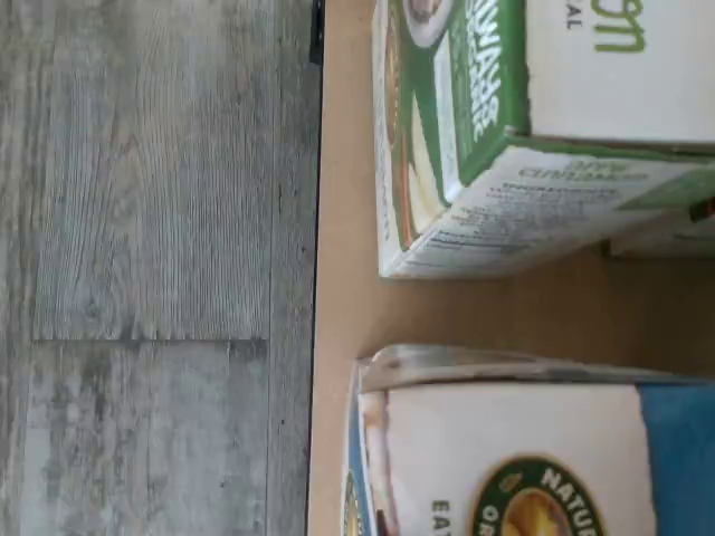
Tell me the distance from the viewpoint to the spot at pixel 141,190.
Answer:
396 mm
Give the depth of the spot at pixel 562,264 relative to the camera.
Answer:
324 mm
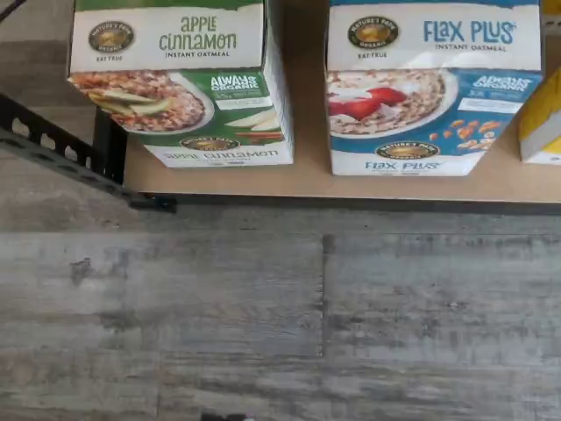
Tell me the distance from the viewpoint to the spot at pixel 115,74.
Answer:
329 mm
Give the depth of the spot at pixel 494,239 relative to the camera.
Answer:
560 mm
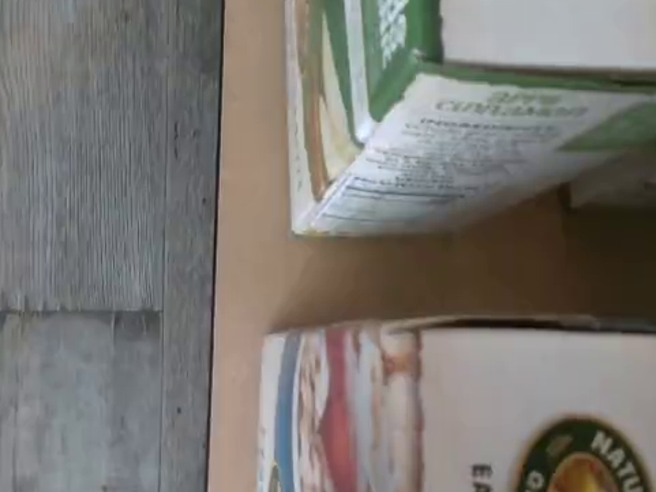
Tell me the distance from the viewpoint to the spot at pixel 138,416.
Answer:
382 mm
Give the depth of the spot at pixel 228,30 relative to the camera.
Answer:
331 mm
